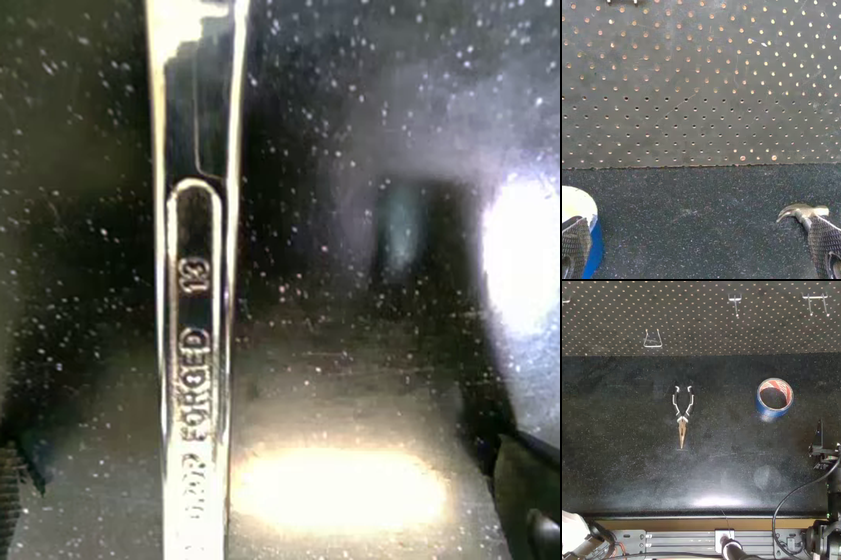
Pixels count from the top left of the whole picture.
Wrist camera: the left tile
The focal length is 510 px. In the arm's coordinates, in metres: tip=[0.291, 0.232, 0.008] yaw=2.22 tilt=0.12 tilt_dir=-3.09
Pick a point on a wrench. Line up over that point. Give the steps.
Wrench: at (196, 312)
Where the gripper would land: (244, 468)
Gap right in the image ≈ -0.007 m
Gap up in the image ≈ 0.035 m
Image right, in the arm's axes = (cos(yaw), sin(yaw)) = (cos(2.22), sin(2.22)) = (-0.605, 0.797)
Image up, in the arm's axes = (-sin(yaw), cos(yaw)) = (-0.797, -0.605)
Move = gap right × image right + gap up × image up = -0.007 × (-0.605, 0.797) + 0.035 × (-0.797, -0.605) = (-0.024, -0.027) m
New position = tip + move = (0.291, 0.232) + (-0.024, -0.027) = (0.267, 0.205) m
Distance to move = √((-0.024)² + (-0.027)²) = 0.036 m
Lined up before moving (within 0.02 m)? 0.036 ≥ 0.02, so no
